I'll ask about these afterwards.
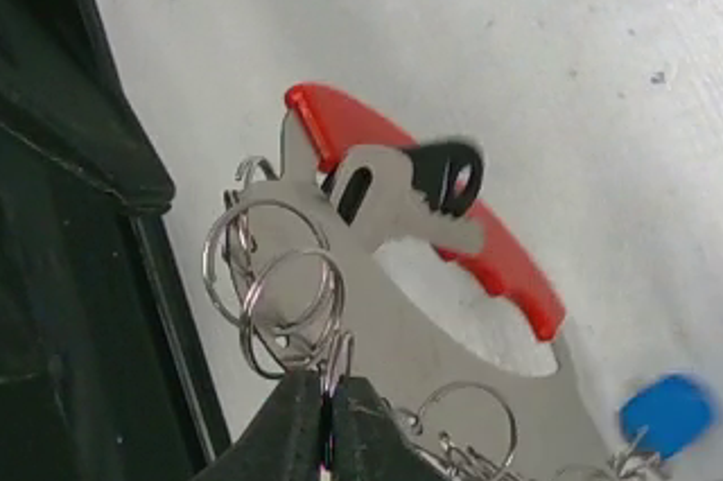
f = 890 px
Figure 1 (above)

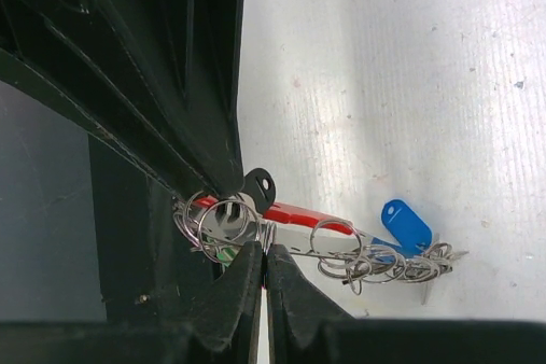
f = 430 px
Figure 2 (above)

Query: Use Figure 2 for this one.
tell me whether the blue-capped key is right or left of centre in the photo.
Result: right
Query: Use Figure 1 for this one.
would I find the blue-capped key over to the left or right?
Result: right
